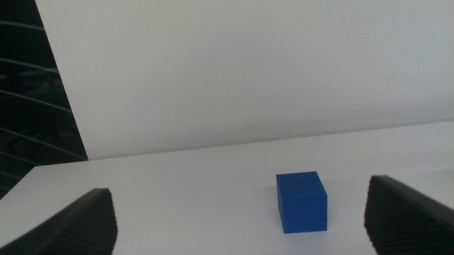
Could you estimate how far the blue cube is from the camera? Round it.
35 centimetres

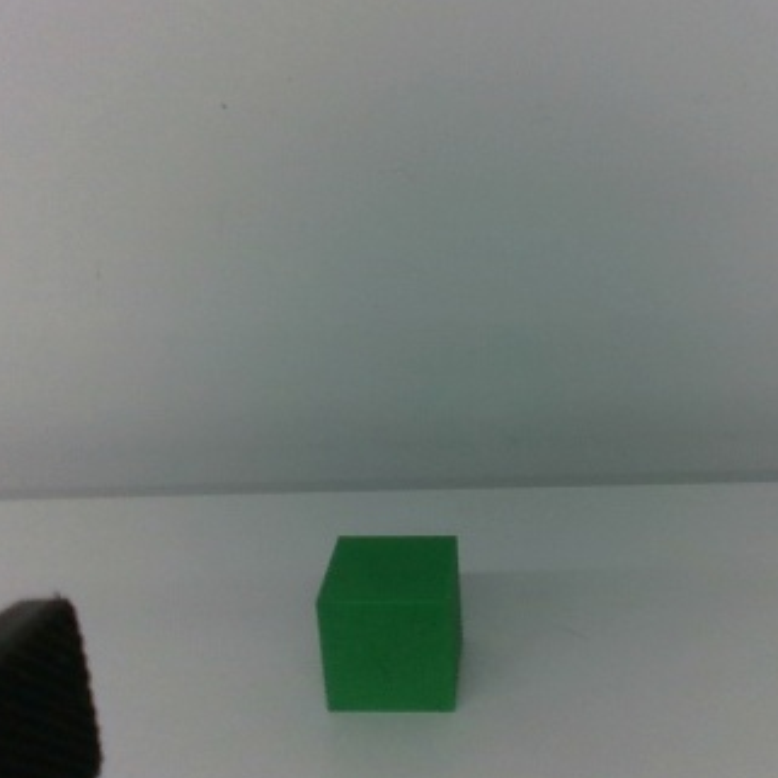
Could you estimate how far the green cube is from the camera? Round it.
41 centimetres

